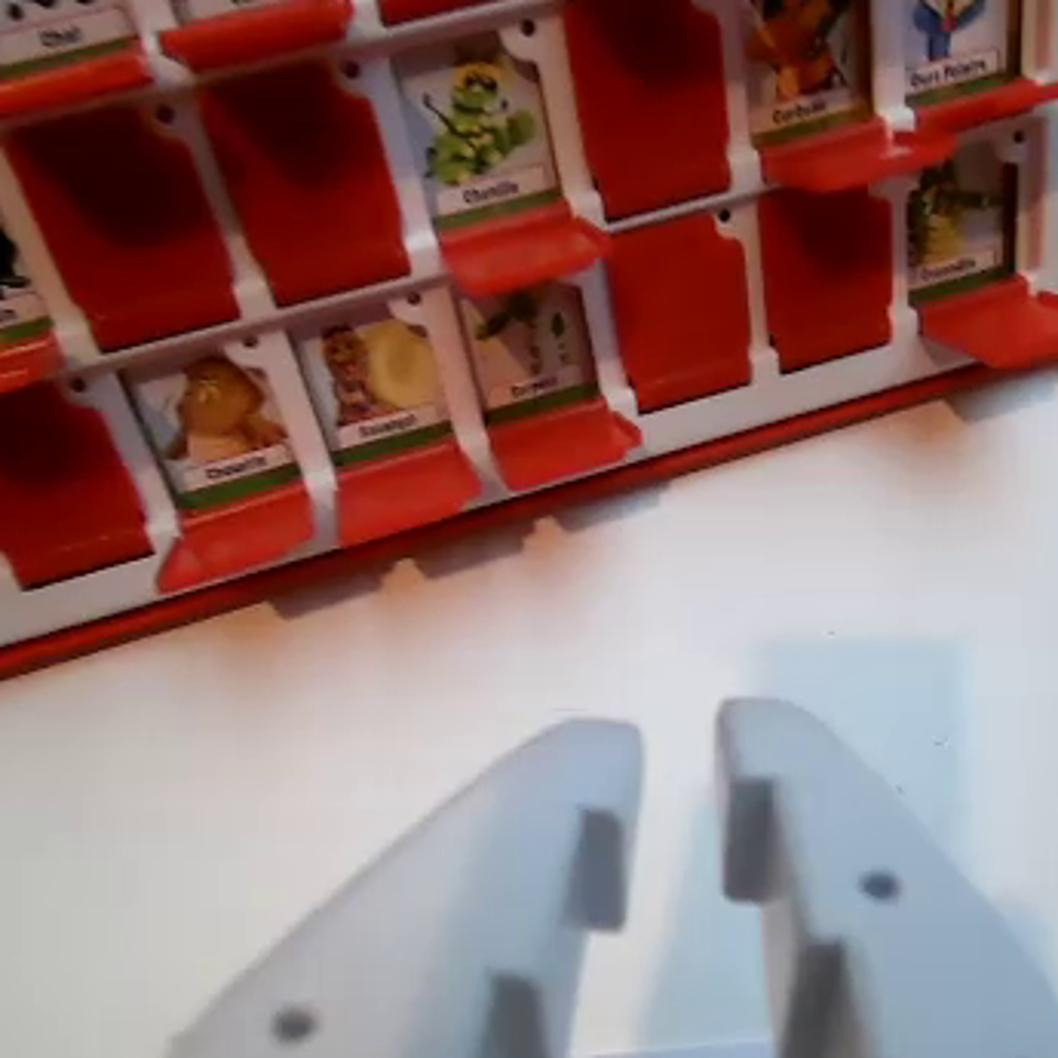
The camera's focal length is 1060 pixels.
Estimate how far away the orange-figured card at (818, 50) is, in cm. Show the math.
True size ≈ 2.5 cm
Edges: (746, 54), (872, 48)
Apparent size = √((872 - 746)² + (54 - 48)²) = 126 px
Depth = focal length × true size / apparent size = 1060 × 2.5 / 126 = 21.0 cm
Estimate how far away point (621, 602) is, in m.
0.232
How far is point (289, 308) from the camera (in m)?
0.194
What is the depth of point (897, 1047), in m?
0.064
